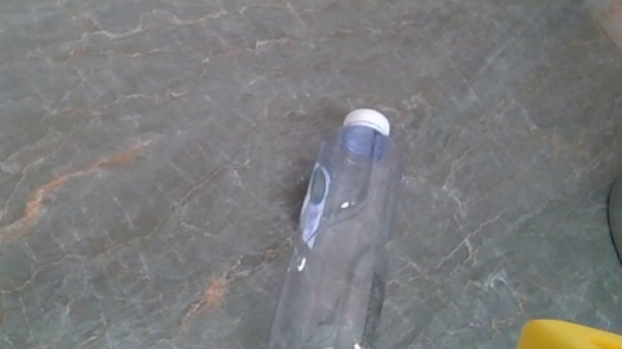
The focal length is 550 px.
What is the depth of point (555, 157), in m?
0.482
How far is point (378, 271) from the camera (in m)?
0.292
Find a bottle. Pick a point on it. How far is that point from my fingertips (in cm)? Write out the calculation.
Where the fingertips would meet: pixel (240, 345), depth ≈ 9.4 cm
Bottle: pixel (326, 321), depth ≈ 26.8 cm
Forward = object depth − fingertip depth = 26.8 − 9.4 = 17.4 cm
Right of the fingertips ≈ 4.4 cm
Down from the fingertips ≈ 5.3 cm
Straight-line distance = √(forward² + right² + down²) = √(17.4² + 4.4² + 5.3²) = 18.7 cm
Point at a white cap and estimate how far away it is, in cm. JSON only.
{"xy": [372, 119], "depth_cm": 36.9}
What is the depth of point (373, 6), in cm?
52.2
